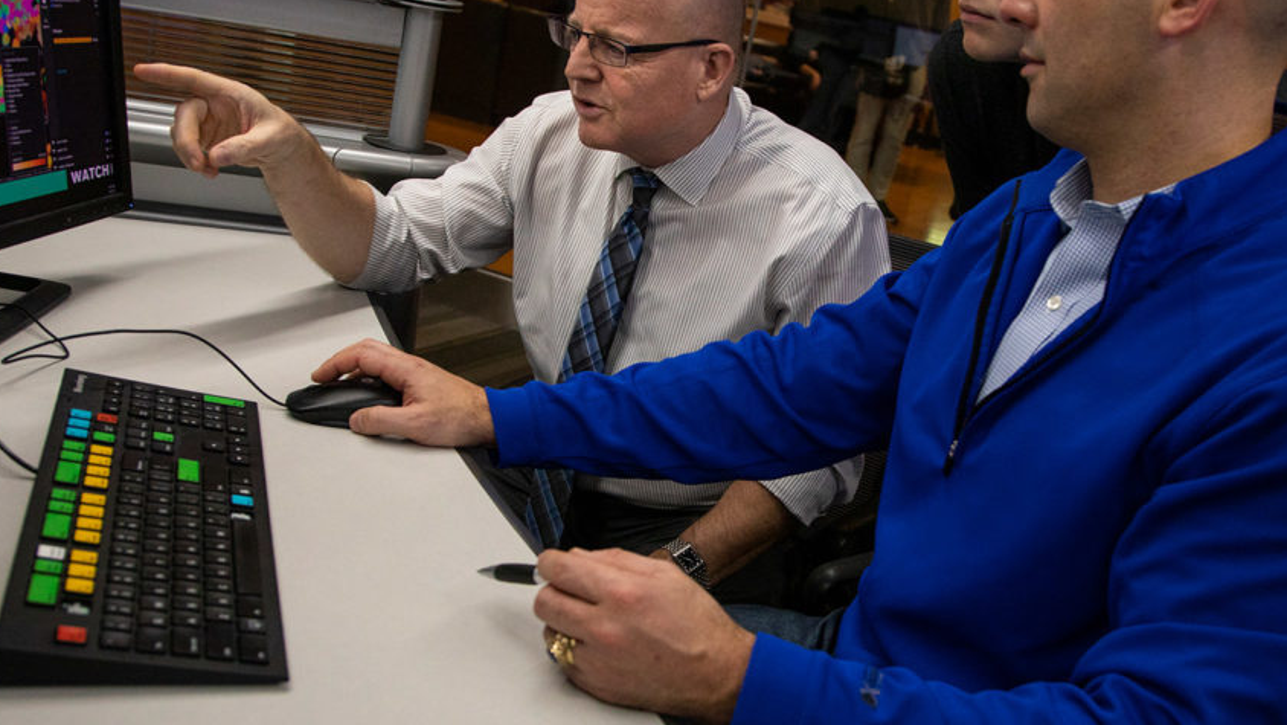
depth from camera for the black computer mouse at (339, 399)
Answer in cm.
137.3
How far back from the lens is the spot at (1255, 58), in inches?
45.3
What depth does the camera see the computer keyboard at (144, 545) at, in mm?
1060
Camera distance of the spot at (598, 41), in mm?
1754
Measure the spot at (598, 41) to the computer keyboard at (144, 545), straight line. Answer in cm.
90.6
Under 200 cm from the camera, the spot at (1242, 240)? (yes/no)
Yes
